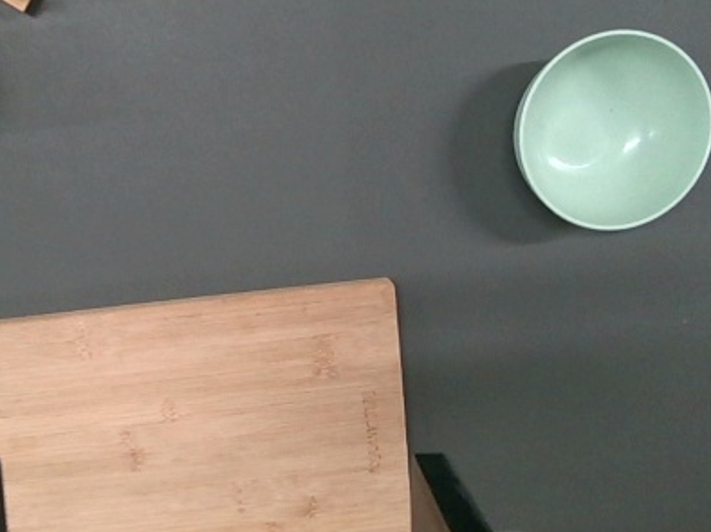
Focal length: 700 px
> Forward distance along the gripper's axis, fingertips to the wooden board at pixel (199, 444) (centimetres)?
approx. 36.7cm
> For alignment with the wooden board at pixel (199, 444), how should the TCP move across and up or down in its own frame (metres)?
left by 0.033m, down by 0.131m
